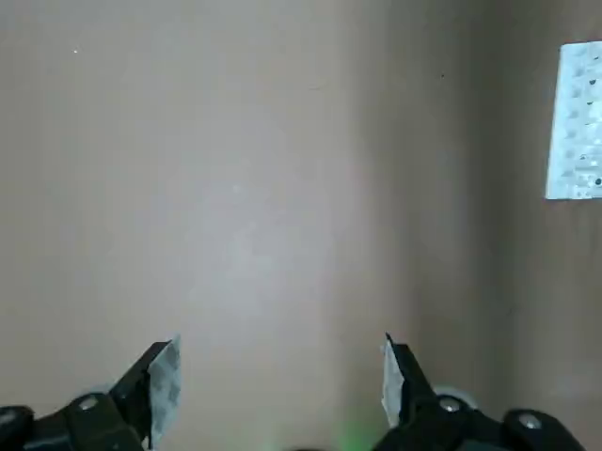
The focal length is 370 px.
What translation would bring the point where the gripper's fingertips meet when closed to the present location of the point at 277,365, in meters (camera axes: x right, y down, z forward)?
(-0.035, 0.188, 0.486)

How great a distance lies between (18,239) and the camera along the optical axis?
60.5 centimetres

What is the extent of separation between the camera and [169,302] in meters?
0.621

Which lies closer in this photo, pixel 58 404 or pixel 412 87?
pixel 412 87

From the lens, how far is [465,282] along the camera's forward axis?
0.595 meters

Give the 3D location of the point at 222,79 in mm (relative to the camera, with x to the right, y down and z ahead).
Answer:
(-119, -224, 538)

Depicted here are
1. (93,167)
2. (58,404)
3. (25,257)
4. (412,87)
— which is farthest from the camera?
(58,404)

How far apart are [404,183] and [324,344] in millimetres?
301

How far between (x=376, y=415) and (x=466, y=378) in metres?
0.172

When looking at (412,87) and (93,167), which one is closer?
(412,87)

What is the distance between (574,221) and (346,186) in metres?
0.361

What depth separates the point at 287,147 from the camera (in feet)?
1.828

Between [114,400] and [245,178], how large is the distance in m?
0.485

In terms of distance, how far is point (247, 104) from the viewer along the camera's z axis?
0.545 meters

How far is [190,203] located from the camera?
0.581 meters

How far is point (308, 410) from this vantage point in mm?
660

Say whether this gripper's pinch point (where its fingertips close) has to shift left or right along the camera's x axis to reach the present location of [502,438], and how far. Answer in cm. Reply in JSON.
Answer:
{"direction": "right", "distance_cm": 5.8}

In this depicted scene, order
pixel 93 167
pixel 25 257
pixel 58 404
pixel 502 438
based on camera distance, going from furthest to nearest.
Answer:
pixel 58 404 → pixel 25 257 → pixel 93 167 → pixel 502 438

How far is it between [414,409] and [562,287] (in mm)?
627

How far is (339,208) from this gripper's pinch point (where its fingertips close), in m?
0.433

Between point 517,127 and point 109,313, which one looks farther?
point 109,313

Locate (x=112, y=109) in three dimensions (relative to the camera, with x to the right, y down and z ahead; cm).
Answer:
(-29.0, -18.5, 55.3)

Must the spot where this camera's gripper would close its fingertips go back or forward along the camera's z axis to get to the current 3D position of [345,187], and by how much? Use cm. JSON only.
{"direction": "forward", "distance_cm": 41.2}

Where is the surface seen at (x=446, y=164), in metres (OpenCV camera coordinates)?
(0.219, -0.100, 0.555)

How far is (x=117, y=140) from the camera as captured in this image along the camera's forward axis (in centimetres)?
56.3

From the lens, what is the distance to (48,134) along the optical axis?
56.5 centimetres

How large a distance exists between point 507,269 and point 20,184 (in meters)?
0.799
